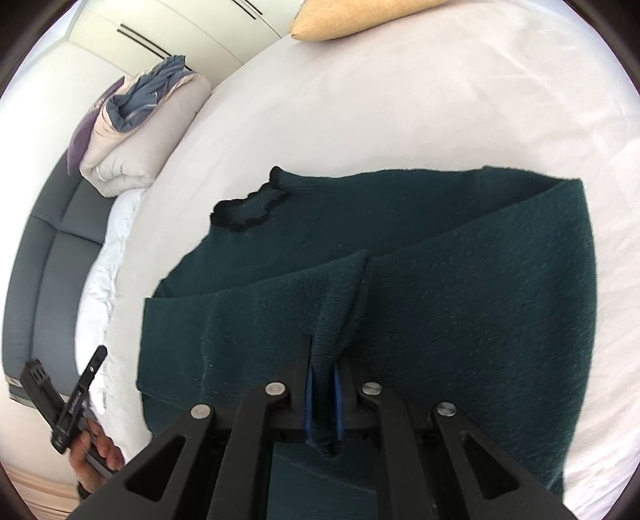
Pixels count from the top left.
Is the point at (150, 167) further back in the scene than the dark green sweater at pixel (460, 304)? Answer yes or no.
Yes
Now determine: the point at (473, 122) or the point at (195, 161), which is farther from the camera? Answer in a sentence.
Looking at the point at (473, 122) and the point at (195, 161), the one further back is the point at (195, 161).
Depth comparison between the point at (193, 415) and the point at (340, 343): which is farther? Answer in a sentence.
Given the point at (193, 415) and the point at (340, 343), the farther one from the lens is the point at (340, 343).
